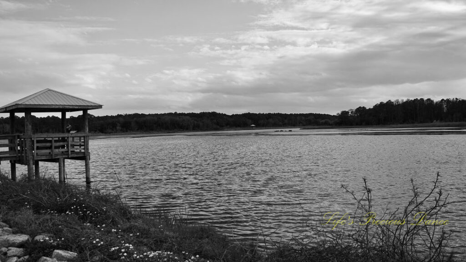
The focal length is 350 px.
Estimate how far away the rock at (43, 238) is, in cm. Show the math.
Edge pixels: (33, 238), (51, 238)
Real size ~ 36.4 cm
Apparent size = 51 - 33 = 18 px
Depth = focal length * real size / apparent size = 350 * 36.4 / 18 = 707.8 cm
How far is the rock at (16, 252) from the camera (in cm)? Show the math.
Edge pixels: (6, 252), (24, 251)
Real size ~ 33.7 cm
Apparent size = sqrt((24 - 6)**2 + (252 - 251)**2) = 18 px
Depth = focal length * real size / apparent size = 350 * 33.7 / 18 = 655.3 cm
